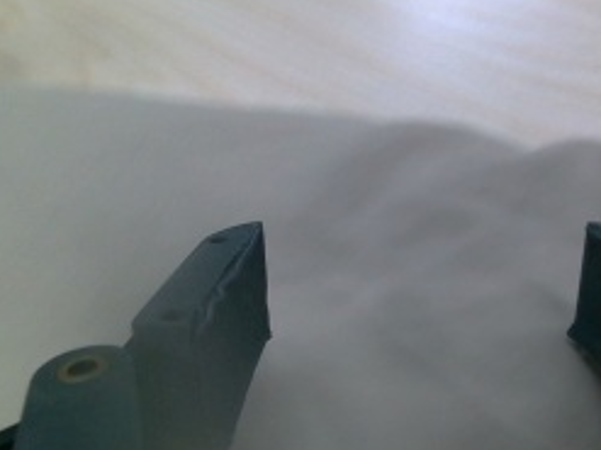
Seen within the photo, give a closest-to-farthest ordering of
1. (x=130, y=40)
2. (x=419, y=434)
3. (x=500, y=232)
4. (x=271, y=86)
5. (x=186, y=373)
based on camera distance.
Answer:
1. (x=186, y=373)
2. (x=419, y=434)
3. (x=500, y=232)
4. (x=271, y=86)
5. (x=130, y=40)

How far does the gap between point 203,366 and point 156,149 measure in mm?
171

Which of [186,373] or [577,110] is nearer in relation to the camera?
[186,373]

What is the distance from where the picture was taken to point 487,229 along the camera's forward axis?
0.177 m

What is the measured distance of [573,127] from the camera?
0.638ft

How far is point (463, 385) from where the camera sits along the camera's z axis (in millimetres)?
151

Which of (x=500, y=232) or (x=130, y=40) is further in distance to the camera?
(x=130, y=40)

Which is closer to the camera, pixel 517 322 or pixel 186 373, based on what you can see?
pixel 186 373

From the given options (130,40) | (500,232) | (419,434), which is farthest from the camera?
(130,40)

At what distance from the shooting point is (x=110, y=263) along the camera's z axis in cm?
20.0

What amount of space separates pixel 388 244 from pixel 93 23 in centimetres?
20.4

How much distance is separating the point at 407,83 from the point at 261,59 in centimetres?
7.0

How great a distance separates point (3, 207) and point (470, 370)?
18.7 cm

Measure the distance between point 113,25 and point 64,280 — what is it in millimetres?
148

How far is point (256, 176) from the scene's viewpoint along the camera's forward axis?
21.0cm

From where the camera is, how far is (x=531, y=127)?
19.8 centimetres

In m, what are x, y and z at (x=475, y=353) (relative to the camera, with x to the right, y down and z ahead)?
(0.053, 0.039, 0.155)

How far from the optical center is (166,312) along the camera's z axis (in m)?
0.073

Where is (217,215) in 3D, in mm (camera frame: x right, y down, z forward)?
(-30, -4, 203)

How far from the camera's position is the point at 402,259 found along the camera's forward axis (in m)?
0.178

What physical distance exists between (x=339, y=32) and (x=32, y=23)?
16.3cm

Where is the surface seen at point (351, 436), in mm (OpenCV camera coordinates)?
(15, 61, 150)

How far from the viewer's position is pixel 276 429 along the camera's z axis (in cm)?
15.6
